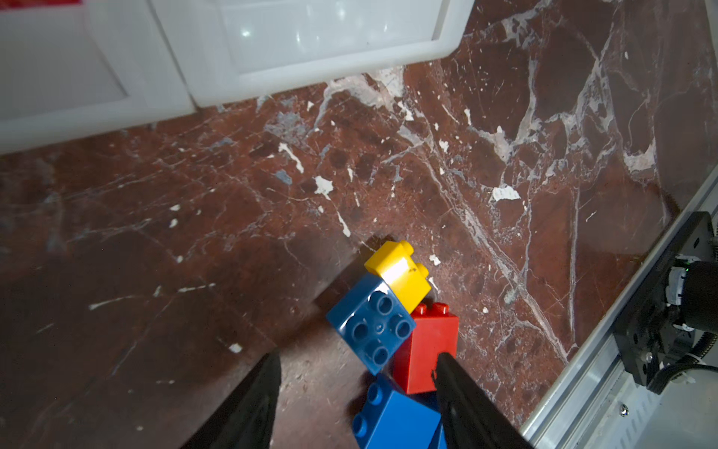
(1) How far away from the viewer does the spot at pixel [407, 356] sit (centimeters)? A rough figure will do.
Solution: 14 cm
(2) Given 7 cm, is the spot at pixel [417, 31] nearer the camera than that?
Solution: no
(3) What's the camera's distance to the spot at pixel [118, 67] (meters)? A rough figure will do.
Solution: 0.07 m
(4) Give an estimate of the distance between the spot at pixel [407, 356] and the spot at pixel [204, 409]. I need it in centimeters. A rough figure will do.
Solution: 10 cm
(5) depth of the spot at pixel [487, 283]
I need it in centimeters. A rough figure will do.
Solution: 17 cm
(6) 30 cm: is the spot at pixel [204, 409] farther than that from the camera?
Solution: no
